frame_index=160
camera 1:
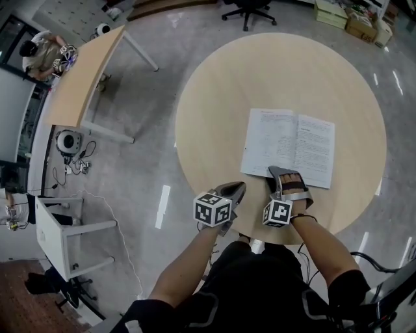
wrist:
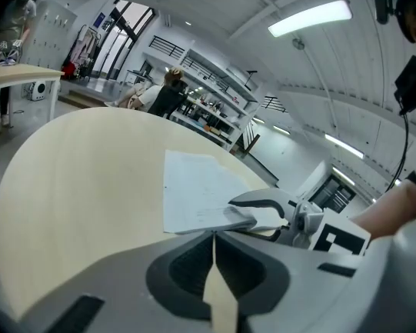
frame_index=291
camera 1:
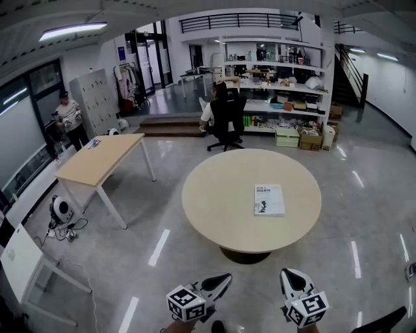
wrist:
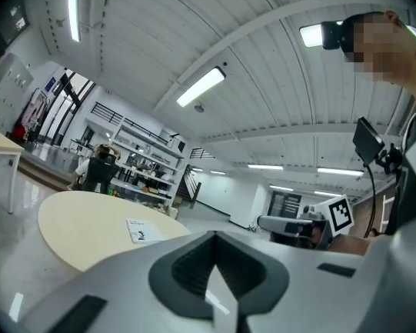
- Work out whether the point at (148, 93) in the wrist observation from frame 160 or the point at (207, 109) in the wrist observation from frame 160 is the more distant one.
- The point at (207, 109) in the wrist observation from frame 160
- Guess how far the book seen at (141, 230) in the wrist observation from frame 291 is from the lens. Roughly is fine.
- About 0.6 metres
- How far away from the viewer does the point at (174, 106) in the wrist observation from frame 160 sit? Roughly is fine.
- About 1.5 metres
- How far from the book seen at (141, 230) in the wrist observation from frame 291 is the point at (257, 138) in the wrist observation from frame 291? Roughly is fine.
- About 2.7 metres
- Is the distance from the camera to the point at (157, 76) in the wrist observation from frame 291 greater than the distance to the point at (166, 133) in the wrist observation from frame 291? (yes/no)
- No
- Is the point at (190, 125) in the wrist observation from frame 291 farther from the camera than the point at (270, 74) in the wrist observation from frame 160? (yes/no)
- Yes
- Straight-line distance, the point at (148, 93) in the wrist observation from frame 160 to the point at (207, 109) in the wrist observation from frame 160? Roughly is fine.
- About 1.3 metres
